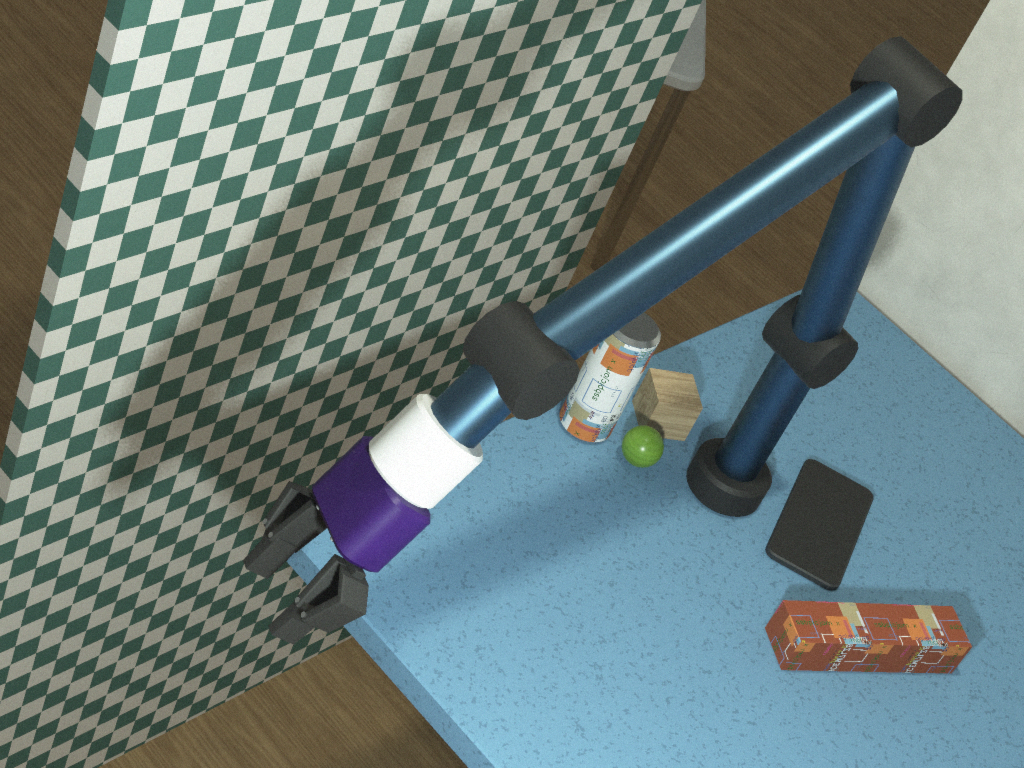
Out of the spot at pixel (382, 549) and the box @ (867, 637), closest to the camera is the spot at pixel (382, 549).
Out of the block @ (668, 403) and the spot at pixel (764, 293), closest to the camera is the block @ (668, 403).
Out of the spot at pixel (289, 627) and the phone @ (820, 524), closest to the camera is the spot at pixel (289, 627).
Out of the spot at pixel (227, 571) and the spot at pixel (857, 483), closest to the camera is the spot at pixel (857, 483).
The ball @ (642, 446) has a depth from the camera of 179 centimeters.
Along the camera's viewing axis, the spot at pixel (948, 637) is 172 centimeters out.
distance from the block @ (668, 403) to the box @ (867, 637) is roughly 29 centimeters
